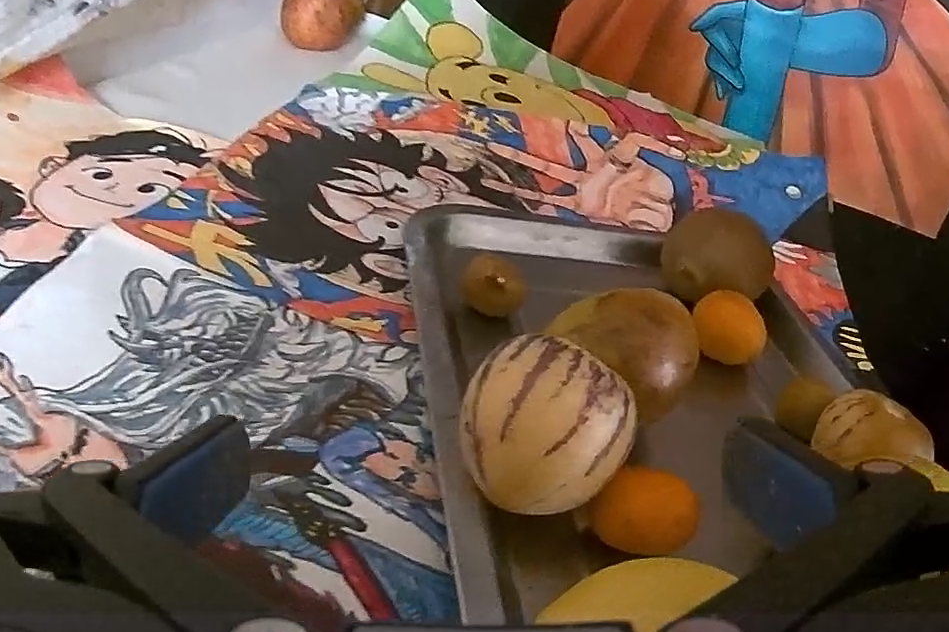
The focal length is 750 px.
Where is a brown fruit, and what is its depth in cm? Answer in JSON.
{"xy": [637, 344], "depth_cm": 24.7}
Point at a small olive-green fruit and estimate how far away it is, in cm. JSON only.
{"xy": [491, 284], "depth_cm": 31.2}
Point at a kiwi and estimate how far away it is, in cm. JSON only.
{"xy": [715, 254], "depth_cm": 34.9}
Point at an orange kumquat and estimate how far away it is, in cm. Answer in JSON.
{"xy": [643, 511], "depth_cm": 20.5}
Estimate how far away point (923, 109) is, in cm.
83.2
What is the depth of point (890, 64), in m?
0.819
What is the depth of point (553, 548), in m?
0.212
